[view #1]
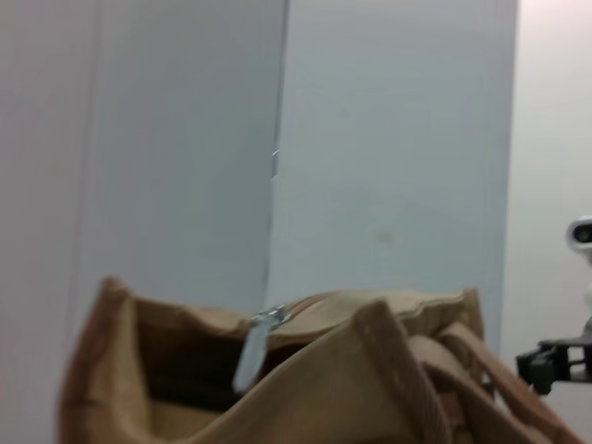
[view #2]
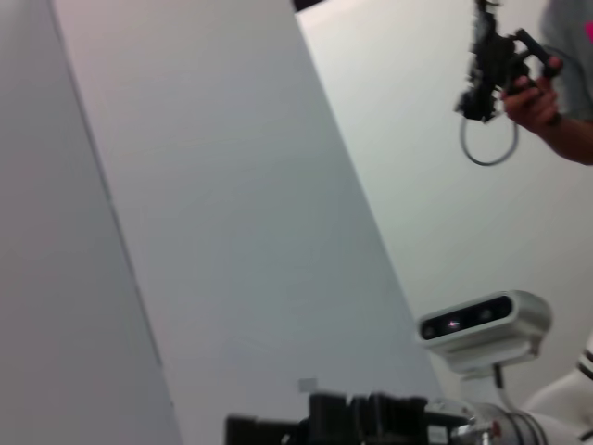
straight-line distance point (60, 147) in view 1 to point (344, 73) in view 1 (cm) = 54.8
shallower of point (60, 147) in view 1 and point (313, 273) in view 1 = point (60, 147) in view 1
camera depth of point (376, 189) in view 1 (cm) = 101.5
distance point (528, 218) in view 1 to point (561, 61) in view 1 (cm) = 37.6
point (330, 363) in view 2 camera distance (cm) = 91.8
